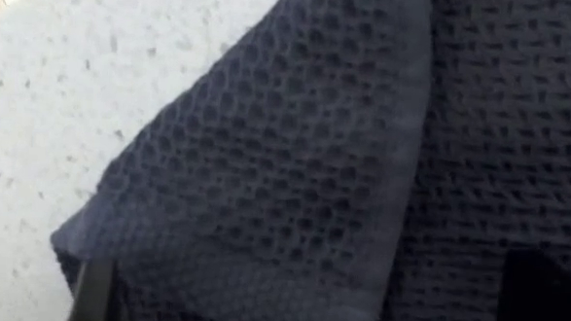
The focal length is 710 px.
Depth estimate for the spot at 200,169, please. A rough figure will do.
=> Somewhere near 17 cm.
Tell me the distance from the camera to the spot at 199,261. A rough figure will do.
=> 17 cm or so.
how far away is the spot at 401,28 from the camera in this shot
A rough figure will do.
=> I'd say 15 cm.
